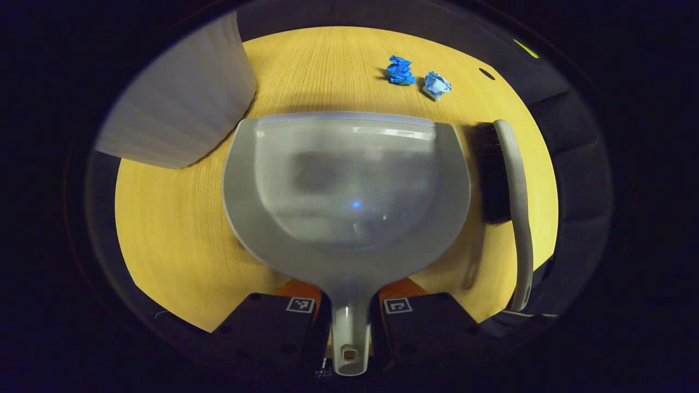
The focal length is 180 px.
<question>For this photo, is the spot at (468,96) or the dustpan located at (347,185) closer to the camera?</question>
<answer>The dustpan located at (347,185)</answer>
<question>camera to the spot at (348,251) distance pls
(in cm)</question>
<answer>14.0cm</answer>
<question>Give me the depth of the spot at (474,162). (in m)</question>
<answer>0.188m</answer>
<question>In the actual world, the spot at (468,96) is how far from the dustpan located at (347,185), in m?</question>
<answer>0.293m</answer>
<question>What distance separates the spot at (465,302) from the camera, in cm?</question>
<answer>16.9cm</answer>
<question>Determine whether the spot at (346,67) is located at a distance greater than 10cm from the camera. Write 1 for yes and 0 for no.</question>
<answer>1</answer>
